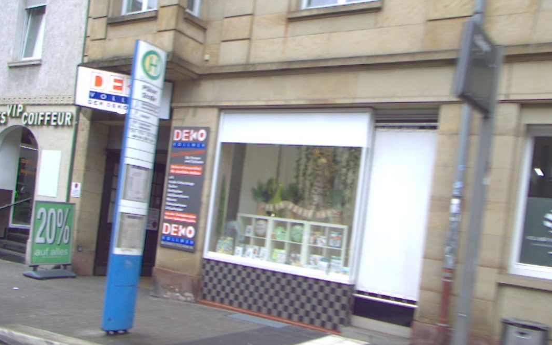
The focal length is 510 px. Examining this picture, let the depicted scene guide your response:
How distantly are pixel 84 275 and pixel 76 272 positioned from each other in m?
0.21

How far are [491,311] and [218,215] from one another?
198 inches

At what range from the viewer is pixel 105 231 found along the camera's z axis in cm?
1171

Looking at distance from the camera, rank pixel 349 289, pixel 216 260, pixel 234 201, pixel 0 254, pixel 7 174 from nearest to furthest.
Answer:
pixel 349 289, pixel 216 260, pixel 234 201, pixel 0 254, pixel 7 174

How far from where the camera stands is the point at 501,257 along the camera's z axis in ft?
20.9

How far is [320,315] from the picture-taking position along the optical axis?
7733mm

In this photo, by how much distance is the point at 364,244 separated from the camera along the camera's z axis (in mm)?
7743

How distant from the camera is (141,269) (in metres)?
6.55

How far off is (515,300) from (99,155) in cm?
894

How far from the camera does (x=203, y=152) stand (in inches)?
371

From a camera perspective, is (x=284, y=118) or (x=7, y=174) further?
(x=7, y=174)

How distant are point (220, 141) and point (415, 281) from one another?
4.20 m

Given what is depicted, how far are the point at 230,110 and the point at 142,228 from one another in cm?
340

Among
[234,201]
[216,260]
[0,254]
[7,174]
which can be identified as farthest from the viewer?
[7,174]

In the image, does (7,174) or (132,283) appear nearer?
(132,283)

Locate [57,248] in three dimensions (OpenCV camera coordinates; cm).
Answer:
(-452, 154, 1078)

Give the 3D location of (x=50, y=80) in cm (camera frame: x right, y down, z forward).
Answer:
(-512, -198, 1238)

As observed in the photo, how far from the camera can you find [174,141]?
9853 mm

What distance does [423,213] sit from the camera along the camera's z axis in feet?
24.0

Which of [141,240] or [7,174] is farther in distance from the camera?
[7,174]

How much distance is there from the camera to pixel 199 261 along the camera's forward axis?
915 centimetres

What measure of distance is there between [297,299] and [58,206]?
5683 mm

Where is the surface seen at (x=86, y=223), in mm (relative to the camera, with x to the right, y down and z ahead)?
(-4094, 1086, 11355)
